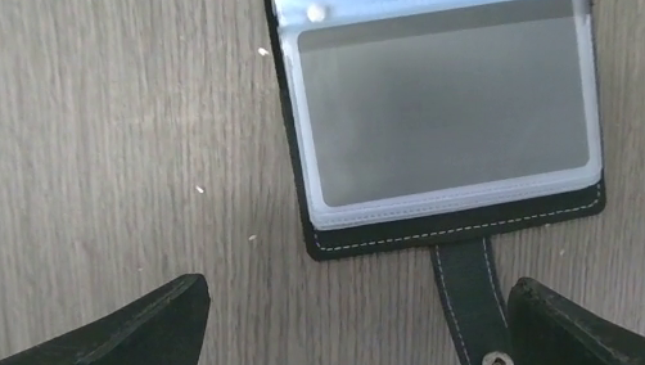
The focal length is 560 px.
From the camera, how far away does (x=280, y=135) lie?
0.607 ft

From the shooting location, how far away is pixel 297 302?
0.192 meters

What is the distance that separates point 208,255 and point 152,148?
1.55 inches

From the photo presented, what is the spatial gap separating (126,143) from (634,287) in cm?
18.3

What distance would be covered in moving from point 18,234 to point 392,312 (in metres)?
0.128

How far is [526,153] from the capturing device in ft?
0.560

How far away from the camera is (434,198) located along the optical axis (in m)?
0.173

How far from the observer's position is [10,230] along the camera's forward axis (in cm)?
19.0

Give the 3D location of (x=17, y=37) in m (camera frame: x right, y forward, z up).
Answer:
(-0.094, 0.183, 0.045)

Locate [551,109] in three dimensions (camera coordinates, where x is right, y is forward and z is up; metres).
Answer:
(0.072, 0.170, 0.023)

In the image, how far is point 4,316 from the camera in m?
0.193

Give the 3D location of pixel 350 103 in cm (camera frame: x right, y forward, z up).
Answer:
(0.9, 17.0, 2.4)

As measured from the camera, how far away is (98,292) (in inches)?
7.55

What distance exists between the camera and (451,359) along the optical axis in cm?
19.4

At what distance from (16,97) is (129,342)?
117mm

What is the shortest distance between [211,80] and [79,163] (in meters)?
0.051

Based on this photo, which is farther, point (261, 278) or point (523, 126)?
point (261, 278)

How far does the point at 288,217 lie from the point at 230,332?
0.045 m

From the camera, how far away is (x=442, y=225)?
0.584 ft

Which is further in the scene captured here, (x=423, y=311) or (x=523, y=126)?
(x=423, y=311)
